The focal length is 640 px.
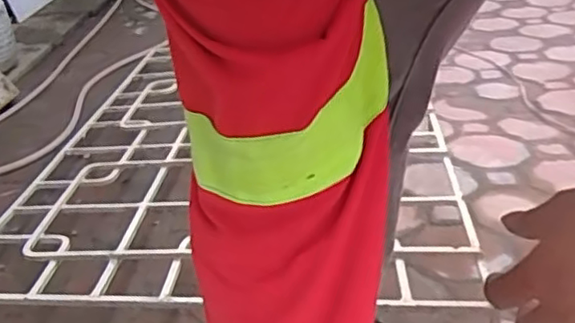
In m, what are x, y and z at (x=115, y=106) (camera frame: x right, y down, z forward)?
(-0.463, -0.146, 1.658)

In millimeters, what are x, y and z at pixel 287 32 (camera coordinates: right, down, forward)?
(-1, -56, 277)

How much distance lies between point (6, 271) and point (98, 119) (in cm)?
56.3

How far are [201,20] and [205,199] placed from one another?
11.7 cm

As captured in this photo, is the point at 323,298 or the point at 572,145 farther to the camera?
the point at 572,145

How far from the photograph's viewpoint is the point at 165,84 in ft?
5.711

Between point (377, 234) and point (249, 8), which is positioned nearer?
point (249, 8)

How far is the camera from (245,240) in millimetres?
344

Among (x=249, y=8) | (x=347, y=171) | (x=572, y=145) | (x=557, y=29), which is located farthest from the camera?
(x=557, y=29)

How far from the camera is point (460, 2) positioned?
20.71 inches

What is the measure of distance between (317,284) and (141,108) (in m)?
1.331

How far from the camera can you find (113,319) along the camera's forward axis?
38.11 inches

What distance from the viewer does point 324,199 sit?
0.347 metres

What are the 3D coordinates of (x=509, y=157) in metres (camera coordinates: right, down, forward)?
(0.457, -0.011, 1.435)

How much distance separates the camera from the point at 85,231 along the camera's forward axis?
1.204 meters

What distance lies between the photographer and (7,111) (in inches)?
69.11

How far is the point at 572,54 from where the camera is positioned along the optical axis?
1.936 meters

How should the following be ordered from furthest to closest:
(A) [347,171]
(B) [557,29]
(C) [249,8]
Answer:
(B) [557,29] > (A) [347,171] > (C) [249,8]

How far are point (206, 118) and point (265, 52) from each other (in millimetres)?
58

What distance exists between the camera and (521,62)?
184.2 centimetres

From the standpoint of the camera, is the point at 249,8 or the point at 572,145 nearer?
the point at 249,8

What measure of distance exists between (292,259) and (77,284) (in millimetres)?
843

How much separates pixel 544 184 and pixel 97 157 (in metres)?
0.949
